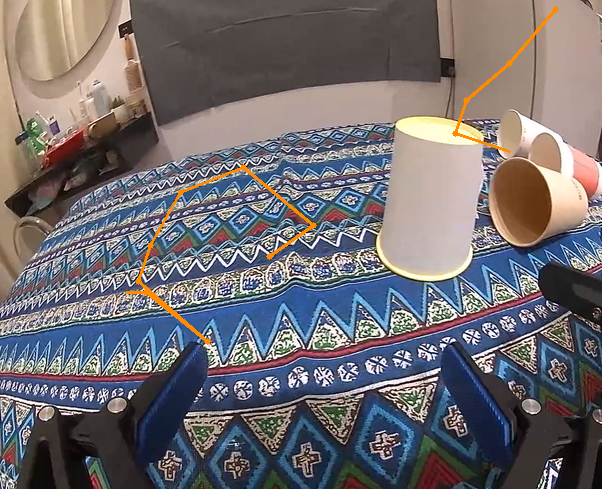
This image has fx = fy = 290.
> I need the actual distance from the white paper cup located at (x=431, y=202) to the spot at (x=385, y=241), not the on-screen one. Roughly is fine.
Just about 0.05 m.
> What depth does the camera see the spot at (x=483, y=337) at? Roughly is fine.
The depth is 0.13 m.
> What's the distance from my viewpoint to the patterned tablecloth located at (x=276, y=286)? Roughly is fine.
I'd estimate 0.19 m.
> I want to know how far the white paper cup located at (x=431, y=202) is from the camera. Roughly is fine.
Around 0.15 m.
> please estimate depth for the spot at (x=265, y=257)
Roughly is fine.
0.22 m.
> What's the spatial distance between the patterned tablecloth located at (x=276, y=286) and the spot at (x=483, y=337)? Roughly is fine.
My estimate is 0.14 m.
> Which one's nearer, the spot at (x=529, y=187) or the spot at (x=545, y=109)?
The closer one is the spot at (x=529, y=187).
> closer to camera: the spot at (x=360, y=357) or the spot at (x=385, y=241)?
The spot at (x=360, y=357) is closest.
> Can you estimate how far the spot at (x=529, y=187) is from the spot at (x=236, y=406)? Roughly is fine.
Estimated: 0.26 m.
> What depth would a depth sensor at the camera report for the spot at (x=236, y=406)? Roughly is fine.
The camera is 0.13 m from the spot at (x=236, y=406).
